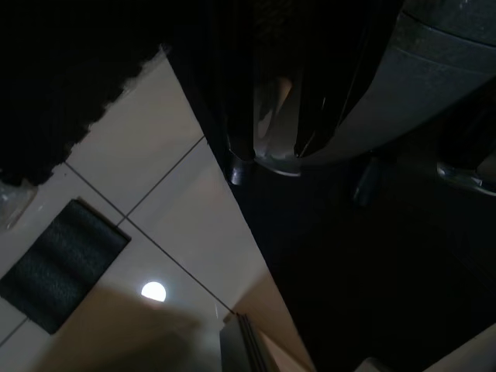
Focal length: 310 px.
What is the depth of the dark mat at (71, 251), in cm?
56.3
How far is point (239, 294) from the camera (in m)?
0.646
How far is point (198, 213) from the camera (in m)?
0.635
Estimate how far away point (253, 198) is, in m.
0.645
